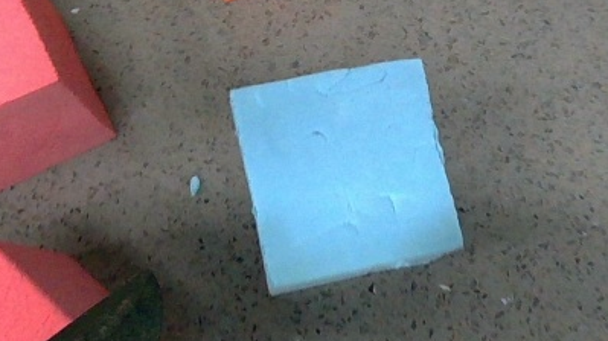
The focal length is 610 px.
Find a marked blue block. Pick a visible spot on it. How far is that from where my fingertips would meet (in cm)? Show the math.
Where the fingertips would meet: at (415, 295), depth ≈ 10.2 cm
Marked blue block: at (340, 145), depth ≈ 18.2 cm
Ahead = object depth - fingertip depth = 18.2 - 10.2 = 8.0 cm
Right of the fingertips ≈ -1.4 cm
Down from the fingertips ≈ -3.0 cm
Distance = sqrt(ahead^2 + right^2 + down^2) = sqrt(8.0^2 + (-1.4)^2 + (-3.0)^2) = 8.7 cm
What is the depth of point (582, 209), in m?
0.245
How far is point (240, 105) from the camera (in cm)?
18.1
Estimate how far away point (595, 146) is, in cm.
25.2
